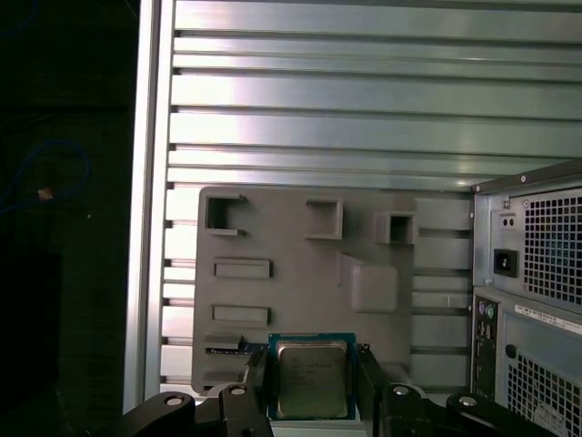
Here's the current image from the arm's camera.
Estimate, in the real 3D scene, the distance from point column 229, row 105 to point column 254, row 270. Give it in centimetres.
Around 17.2 centimetres.
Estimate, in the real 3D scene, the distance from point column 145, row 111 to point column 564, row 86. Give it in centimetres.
Around 43.6 centimetres.
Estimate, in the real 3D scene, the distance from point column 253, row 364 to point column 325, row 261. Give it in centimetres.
Around 22.9 centimetres.
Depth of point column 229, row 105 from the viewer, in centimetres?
It's 37.2 centimetres away.
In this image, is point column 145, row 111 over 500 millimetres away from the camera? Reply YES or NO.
NO
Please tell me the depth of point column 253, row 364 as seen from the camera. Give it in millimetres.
Roughly 137 millimetres.
